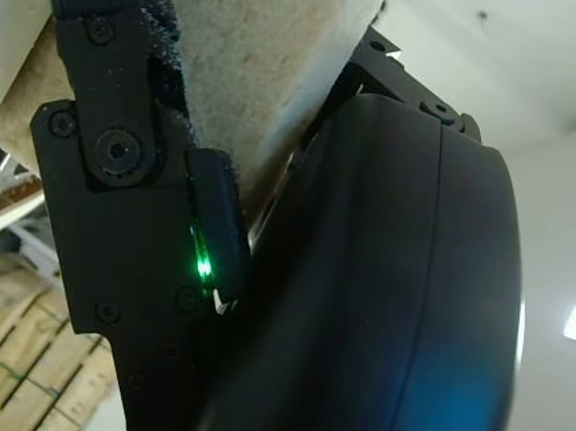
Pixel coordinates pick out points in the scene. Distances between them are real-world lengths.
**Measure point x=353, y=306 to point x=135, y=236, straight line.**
~1.6 inches

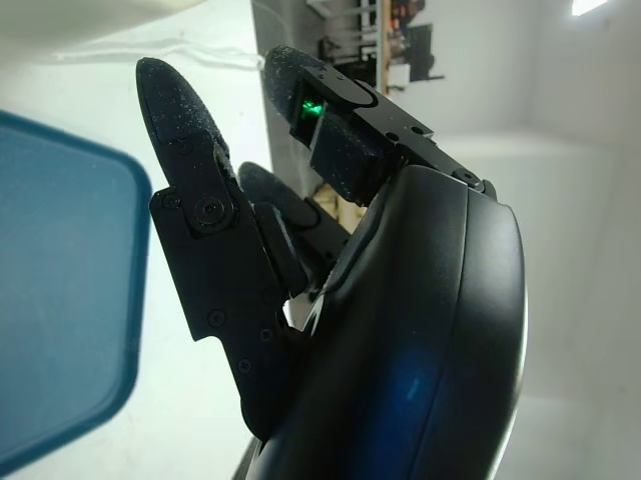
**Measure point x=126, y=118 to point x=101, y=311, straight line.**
~6.9 inches

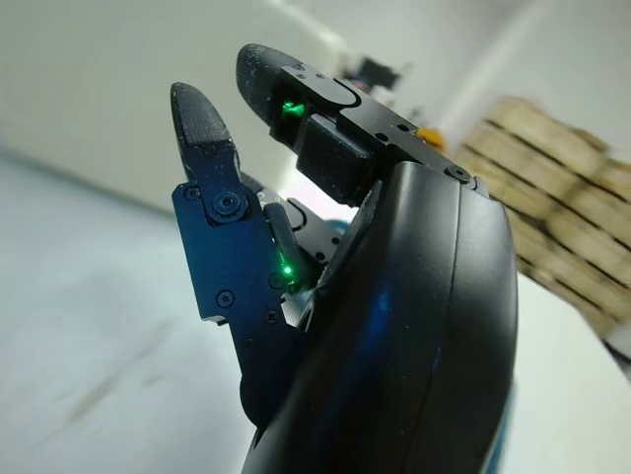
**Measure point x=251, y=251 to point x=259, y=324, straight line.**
~0.7 inches

